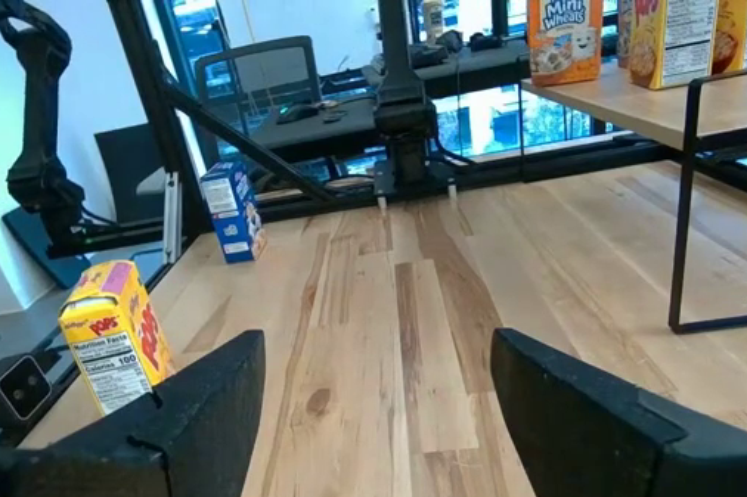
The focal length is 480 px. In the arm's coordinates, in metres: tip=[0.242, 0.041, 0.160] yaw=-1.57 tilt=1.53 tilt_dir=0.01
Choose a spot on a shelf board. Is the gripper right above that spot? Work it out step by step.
Shelf board: at (744, 103)
Where the gripper would land: below the image
Offset right in the image ≈ 0.281 m
Offset up in the image ≈ 0.266 m
Image right, in the arm's axes = (cos(yaw), sin(yaw)) = (cos(-1.57), sin(-1.57)) = (0.001, -1.000)
Image up, in the arm's axes = (-sin(yaw), cos(yaw)) = (1.000, 0.001)
Move = offset right × image right + offset up × image up = 0.281 × (0.001, -1.000) + 0.266 × (1.000, 0.001) = (0.266, -0.281) m
Target = tip + move = (0.242, 0.041) + (0.266, -0.281) = (0.508, -0.240) m
Distance to move = √(0.266² + (-0.281)²) = 0.387 m
Lined up (within 0.02 m)? 0.387 ≥ 0.02, so no
